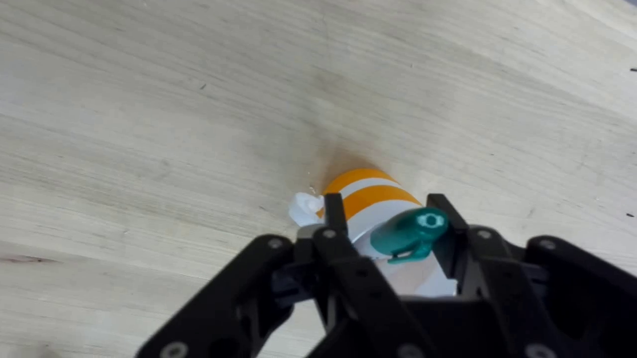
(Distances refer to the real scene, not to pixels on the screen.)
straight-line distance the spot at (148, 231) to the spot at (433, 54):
8.8 inches
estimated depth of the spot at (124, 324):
10.8 inches
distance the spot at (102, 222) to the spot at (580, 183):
14.1 inches
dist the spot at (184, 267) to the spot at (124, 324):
2.6 inches
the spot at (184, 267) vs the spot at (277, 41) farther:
the spot at (184, 267)
